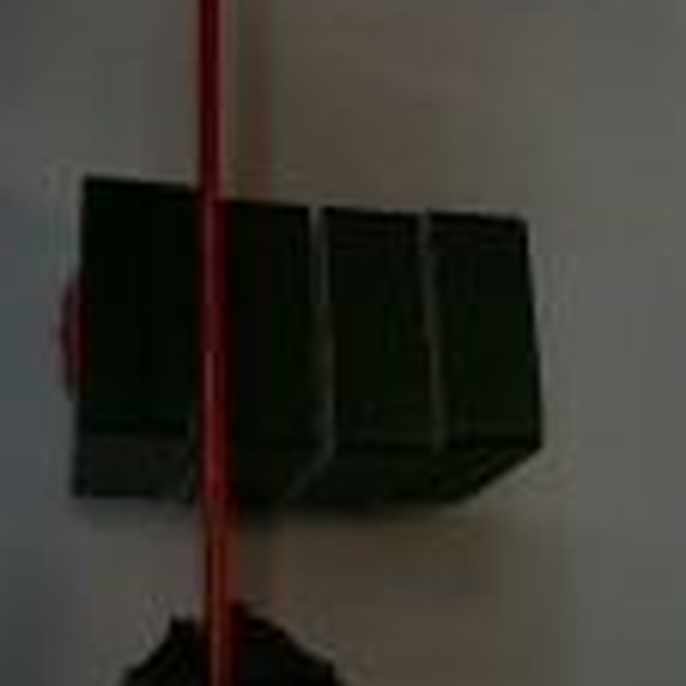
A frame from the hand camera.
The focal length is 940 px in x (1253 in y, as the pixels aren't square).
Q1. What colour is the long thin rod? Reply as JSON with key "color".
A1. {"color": "red"}

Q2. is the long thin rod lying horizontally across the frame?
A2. No, it runs roughly vertically.

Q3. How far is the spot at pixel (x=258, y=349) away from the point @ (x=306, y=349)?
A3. They're about 0.9cm apart.

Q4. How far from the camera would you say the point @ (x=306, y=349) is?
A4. About 16.2cm from the camera.

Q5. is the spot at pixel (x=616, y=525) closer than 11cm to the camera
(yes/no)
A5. no

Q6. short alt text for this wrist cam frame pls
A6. Dark blocks in a row behind a thin rod

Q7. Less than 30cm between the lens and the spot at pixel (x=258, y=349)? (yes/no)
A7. yes

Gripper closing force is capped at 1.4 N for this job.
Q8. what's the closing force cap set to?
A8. The closing force is capped at 1.4 N.

